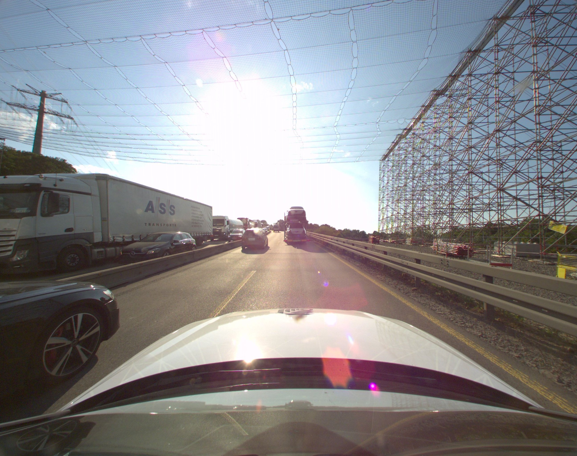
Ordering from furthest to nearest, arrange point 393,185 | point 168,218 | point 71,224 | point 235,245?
point 393,185 → point 235,245 → point 168,218 → point 71,224

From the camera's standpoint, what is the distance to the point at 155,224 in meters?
13.1

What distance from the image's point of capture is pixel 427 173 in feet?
80.6

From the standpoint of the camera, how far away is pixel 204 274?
7447mm

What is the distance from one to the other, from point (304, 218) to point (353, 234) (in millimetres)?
11662

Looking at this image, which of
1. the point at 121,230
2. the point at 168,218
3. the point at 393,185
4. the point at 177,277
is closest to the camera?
the point at 177,277

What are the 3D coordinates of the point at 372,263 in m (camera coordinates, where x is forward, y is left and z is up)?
(9.63, -3.58, -1.60)

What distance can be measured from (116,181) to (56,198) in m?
3.06

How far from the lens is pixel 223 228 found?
1100 inches

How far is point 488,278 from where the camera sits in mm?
3608

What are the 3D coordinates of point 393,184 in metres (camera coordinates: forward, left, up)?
(34.96, -16.36, 6.76)

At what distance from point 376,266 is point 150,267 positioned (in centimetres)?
794

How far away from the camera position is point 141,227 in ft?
38.8

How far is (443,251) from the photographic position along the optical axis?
13.7 meters

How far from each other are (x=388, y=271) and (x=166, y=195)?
14162mm

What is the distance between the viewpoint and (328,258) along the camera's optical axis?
35.8ft

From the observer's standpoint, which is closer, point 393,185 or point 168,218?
point 168,218

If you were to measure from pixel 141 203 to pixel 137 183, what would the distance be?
1053 millimetres

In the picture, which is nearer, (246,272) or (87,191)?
(246,272)

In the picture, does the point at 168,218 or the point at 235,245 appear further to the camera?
the point at 235,245

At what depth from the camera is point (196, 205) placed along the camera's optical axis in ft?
63.4

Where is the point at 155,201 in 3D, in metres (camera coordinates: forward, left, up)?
(13.26, 8.41, 1.51)

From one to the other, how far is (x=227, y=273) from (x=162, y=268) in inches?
101
